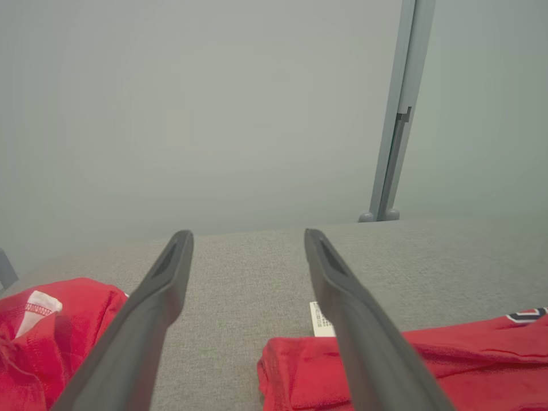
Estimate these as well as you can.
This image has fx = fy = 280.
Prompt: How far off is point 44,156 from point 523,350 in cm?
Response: 79.4

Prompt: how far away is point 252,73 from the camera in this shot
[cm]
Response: 58.0

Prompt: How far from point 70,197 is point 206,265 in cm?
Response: 47.5

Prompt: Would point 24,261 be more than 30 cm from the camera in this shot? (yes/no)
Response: yes

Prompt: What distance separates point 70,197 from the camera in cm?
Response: 60.7

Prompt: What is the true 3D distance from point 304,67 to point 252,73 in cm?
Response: 10.8

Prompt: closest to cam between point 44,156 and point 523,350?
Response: point 523,350

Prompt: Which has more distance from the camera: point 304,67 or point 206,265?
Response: point 304,67

